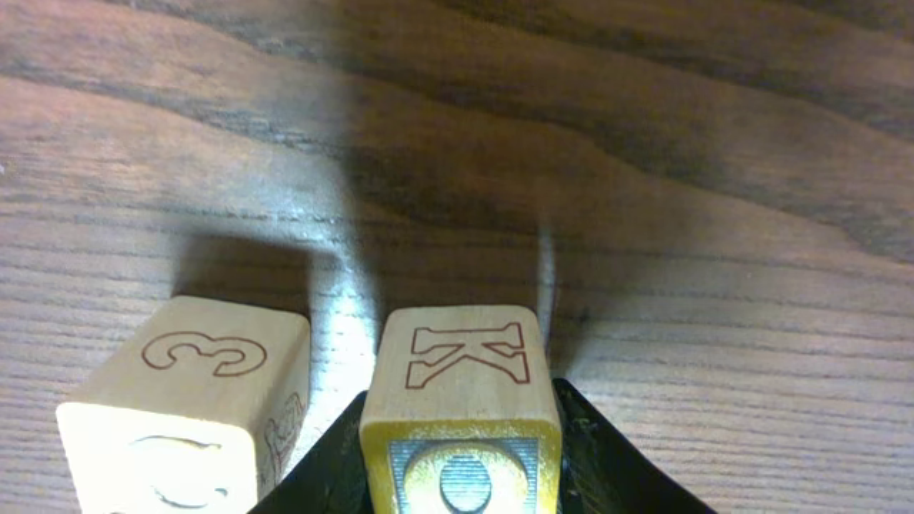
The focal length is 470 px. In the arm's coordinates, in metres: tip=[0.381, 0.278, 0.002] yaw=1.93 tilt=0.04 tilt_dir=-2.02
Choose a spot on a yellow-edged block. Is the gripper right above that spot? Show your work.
Yellow-edged block: pixel (461, 427)
Spot straight below the gripper: (451, 424)
Offset right in the image ≈ 0.002 m
Offset up in the image ≈ 0.017 m
Image right, in the arm's axes = (cos(yaw), sin(yaw)) = (cos(1.93), sin(1.93)) = (-0.352, 0.936)
Image up, in the arm's axes = (-sin(yaw), cos(yaw)) = (-0.936, -0.352)
Move = offset right × image right + offset up × image up = 0.002 × (-0.352, 0.936) + 0.017 × (-0.936, -0.352) = (-0.017, -0.004) m
New position = tip + move = (0.381, 0.278) + (-0.017, -0.004) = (0.364, 0.274) m
Distance to move = √((-0.017)² + (-0.004)²) = 0.017 m
Lined up (within 0.02 m)? 0.017 < 0.02, so yes
